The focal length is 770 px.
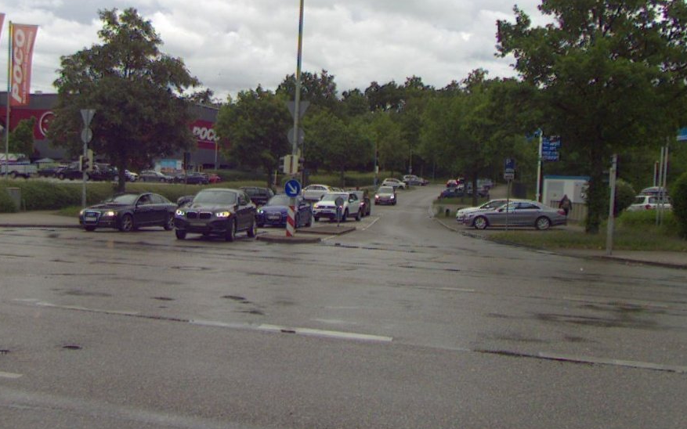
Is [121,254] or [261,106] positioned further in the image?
[261,106]

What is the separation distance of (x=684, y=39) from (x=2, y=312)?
2652 cm

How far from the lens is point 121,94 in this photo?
3540cm

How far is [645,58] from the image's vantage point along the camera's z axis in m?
27.5

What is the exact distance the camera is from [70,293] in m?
9.18

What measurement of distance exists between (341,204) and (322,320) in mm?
34512

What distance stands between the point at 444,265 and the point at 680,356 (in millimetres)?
8313

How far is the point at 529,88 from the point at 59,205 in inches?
806

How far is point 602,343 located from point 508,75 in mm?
22370

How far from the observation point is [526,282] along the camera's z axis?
46.2 ft

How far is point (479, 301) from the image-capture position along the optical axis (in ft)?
36.2

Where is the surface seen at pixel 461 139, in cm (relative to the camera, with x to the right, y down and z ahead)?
(780, -500, 5583)

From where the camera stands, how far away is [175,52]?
3641 centimetres

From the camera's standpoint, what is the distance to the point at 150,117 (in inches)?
1382

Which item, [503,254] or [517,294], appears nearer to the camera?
[517,294]

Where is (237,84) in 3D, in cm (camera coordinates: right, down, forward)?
(-792, -931, 5665)

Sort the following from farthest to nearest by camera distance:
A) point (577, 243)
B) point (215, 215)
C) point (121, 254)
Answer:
point (577, 243), point (215, 215), point (121, 254)

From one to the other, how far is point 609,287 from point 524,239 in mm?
17310

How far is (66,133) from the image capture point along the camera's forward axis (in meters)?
33.8

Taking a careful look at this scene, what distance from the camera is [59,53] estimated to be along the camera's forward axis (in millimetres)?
35641

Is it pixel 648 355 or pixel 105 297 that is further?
pixel 105 297

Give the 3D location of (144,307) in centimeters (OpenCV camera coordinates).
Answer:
(-231, 104, 872)

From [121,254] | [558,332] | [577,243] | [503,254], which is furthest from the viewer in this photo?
[577,243]
